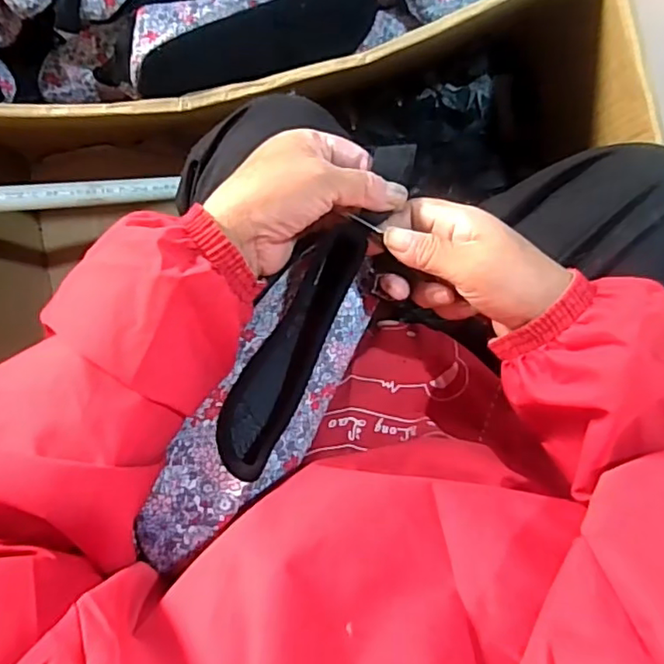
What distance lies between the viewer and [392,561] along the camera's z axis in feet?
0.96

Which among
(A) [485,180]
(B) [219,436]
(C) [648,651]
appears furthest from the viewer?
(A) [485,180]

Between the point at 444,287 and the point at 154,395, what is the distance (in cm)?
18.8

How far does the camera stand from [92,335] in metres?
0.33

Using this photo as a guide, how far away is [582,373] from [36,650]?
291 millimetres

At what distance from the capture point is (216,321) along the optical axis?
0.34 m

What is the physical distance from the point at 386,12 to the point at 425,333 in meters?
0.40

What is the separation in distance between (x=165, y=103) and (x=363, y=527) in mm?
440

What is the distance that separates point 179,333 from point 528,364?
0.21 metres

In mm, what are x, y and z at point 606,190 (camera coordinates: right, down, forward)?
(219, -113, 475)

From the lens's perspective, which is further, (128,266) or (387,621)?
(128,266)

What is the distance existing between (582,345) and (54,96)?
0.64m

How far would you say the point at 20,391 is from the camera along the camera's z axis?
1.095 ft

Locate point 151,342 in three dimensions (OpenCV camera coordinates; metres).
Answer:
(-0.098, 0.006, 0.319)

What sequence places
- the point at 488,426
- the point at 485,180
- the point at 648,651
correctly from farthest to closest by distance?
the point at 485,180 → the point at 488,426 → the point at 648,651

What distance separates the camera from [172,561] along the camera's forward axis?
0.35 metres

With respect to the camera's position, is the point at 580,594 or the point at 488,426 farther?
the point at 488,426

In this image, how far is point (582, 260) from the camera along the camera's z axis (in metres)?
0.47

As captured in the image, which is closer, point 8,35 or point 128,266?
point 128,266

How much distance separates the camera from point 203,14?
55.2 cm

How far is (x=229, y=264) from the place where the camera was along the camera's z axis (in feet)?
1.10

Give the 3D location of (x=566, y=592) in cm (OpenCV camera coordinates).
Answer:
(9.9, 11.0, 25.3)

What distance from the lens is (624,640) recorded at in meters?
0.24
